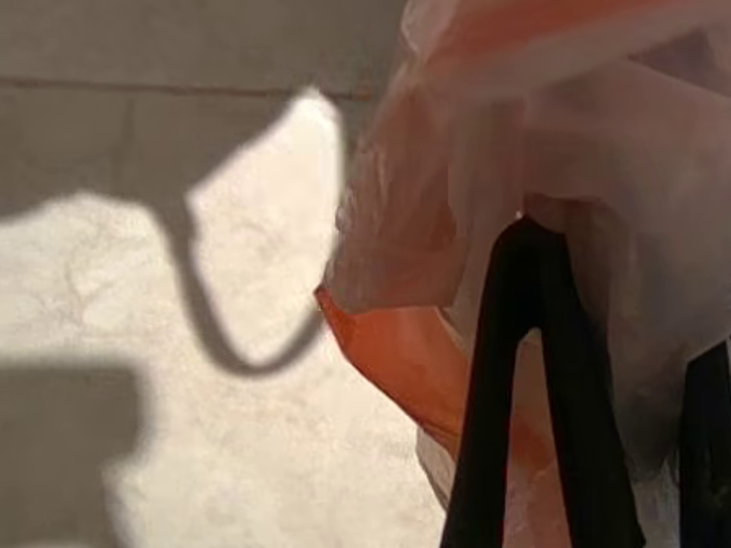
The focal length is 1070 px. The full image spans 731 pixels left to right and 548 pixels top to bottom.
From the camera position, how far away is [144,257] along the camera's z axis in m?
0.437

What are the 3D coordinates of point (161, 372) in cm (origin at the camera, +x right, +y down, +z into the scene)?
(-8.2, 4.0, 45.2)

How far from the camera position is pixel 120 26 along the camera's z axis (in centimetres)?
40.1

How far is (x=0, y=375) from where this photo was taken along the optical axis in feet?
1.469

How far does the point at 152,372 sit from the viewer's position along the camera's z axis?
45.2 centimetres

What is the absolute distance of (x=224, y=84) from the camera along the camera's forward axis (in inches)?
16.25

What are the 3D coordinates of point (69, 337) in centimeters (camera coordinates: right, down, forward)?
(-11.5, 2.5, 44.5)

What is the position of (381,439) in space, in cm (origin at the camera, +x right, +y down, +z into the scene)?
(0.8, 7.3, 47.4)

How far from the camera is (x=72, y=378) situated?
450 millimetres

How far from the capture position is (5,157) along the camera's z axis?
1.374 ft

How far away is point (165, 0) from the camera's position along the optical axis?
398 millimetres

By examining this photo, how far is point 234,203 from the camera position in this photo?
432mm
